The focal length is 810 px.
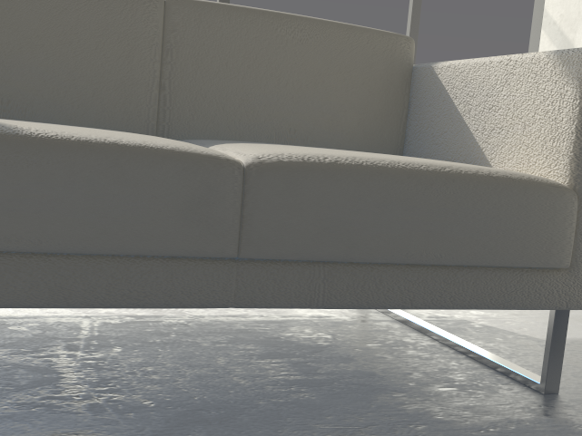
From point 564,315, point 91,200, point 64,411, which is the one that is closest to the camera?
point 91,200

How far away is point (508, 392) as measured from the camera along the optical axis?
4.42 ft

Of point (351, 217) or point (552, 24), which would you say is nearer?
point (351, 217)

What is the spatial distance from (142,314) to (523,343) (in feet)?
2.70

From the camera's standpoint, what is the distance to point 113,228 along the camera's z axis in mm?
1032

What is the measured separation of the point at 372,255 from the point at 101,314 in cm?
74

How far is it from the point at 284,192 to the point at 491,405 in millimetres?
498

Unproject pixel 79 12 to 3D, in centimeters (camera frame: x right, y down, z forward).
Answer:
(-40, -39, 156)

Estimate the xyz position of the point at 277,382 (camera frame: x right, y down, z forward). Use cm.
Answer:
(-2, 27, 131)

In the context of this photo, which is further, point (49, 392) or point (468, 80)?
point (468, 80)

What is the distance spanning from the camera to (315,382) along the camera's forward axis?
1.32m

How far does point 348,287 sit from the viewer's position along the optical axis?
117 centimetres

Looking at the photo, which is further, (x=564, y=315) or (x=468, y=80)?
(x=468, y=80)

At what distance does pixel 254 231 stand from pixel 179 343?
47 cm

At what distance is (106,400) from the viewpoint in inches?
45.6

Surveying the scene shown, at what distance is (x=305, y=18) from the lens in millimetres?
1729

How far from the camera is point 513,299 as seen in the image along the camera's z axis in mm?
1281

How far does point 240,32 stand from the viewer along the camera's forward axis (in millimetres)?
1675

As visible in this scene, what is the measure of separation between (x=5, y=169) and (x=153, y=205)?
0.18m

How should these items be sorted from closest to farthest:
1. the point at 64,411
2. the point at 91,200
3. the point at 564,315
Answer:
the point at 91,200 < the point at 64,411 < the point at 564,315

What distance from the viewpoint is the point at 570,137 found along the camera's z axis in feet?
4.32

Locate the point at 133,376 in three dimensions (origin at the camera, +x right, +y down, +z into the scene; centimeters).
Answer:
(-25, 25, 128)

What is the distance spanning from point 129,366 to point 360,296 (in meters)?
0.41
